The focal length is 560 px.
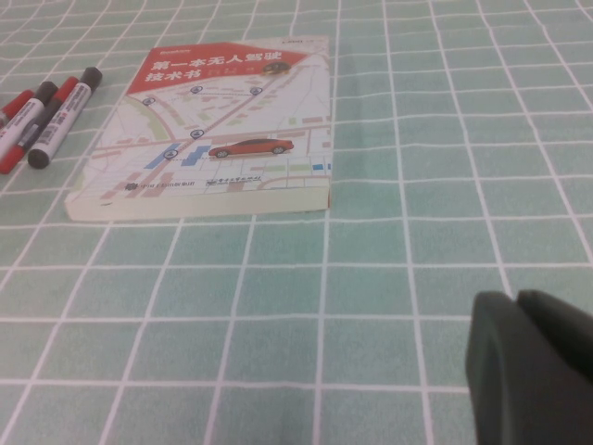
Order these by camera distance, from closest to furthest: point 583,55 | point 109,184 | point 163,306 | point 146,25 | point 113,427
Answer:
point 113,427
point 163,306
point 109,184
point 583,55
point 146,25

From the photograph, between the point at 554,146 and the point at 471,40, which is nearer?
the point at 554,146

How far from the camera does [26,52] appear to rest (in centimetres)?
62.7

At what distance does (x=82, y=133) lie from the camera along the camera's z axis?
471 mm

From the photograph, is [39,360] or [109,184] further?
[109,184]

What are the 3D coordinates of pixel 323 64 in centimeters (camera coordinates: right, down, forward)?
(3.0, -14.0, 47.8)

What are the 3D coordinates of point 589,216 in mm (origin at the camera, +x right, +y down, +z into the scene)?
(175, -7, 328)

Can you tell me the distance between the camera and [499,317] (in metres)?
0.099

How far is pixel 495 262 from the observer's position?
0.309 m

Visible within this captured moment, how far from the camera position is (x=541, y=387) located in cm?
7.6

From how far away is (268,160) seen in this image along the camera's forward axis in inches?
14.83

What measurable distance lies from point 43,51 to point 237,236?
416 millimetres

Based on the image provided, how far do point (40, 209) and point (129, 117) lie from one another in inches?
4.10

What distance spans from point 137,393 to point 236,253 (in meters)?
0.101

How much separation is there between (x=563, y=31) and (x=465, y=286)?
0.344m

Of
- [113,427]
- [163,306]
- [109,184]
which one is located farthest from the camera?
[109,184]

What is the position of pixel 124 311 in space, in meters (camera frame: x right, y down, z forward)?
(-0.091, 0.046, 0.312)

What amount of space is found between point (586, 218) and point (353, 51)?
0.931 feet

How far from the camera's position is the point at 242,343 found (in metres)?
0.286

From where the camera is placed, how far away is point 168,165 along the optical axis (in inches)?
15.32

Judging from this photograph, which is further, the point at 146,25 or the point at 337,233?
the point at 146,25

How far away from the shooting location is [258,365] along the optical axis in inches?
10.79

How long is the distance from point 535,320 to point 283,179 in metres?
0.269
